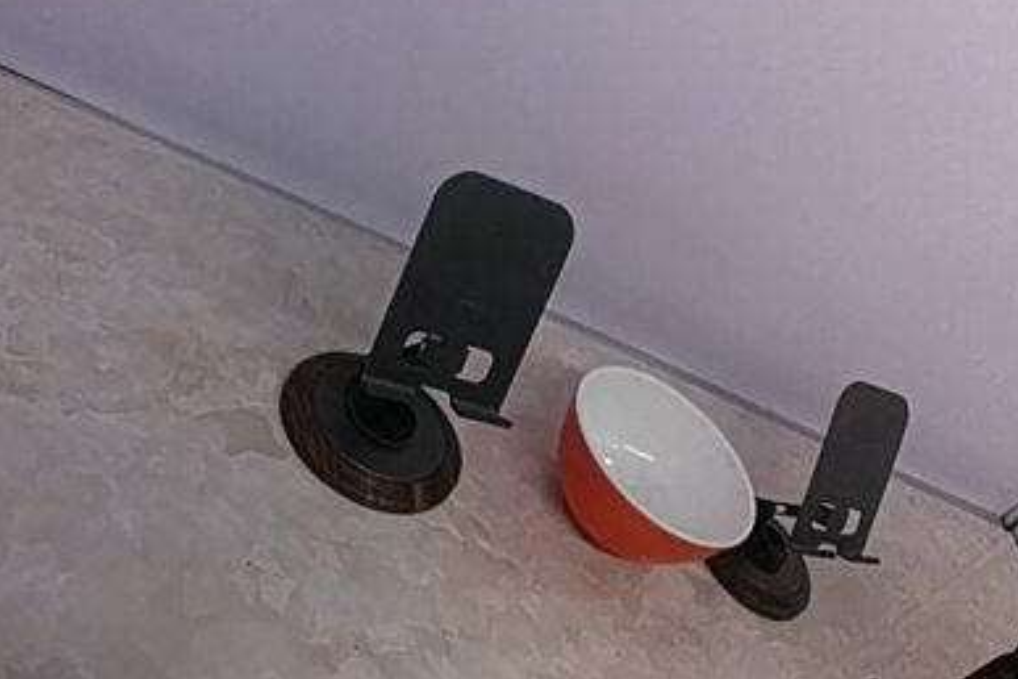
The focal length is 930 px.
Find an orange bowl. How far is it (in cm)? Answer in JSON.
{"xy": [669, 485], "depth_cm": 49.0}
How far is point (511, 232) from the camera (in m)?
0.38
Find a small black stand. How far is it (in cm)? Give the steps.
Location: (366, 422)
Edges: (330, 486), (557, 203)
Size in pixels = √((557 - 330)² + (486 - 203)²) = 363 px
Physical size ≈ 15.4 cm
Depth = focal length × physical size / size in pixels = 930 × 15.4 / 363 = 39.5 cm
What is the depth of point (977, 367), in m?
0.71
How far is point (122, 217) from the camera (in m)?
0.45
